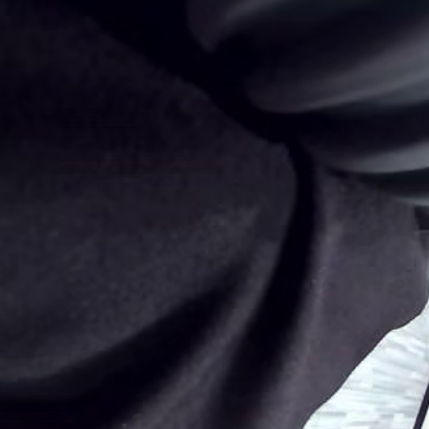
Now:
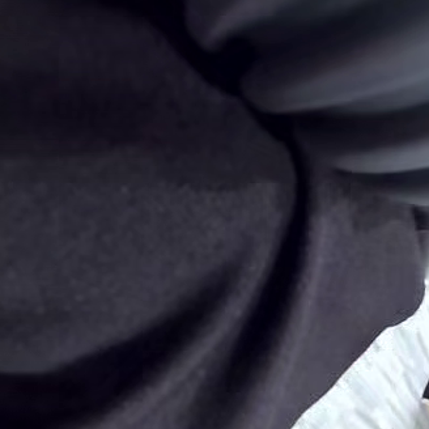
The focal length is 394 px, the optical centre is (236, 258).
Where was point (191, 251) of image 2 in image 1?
moved
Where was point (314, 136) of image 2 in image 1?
on the gripper
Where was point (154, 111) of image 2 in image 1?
on the gripper
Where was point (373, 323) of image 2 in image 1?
on the gripper
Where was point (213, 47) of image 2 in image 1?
on the gripper
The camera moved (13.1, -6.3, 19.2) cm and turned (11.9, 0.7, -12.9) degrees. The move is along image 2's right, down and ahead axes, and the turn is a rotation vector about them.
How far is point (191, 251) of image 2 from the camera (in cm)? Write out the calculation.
Match in image 1: it moved, so can't triangulate
Depth ≈ 6.3 cm
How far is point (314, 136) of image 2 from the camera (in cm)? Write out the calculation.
Match in image 1: it moves with the camera, so can't triangulate
Depth ≈ 6.2 cm
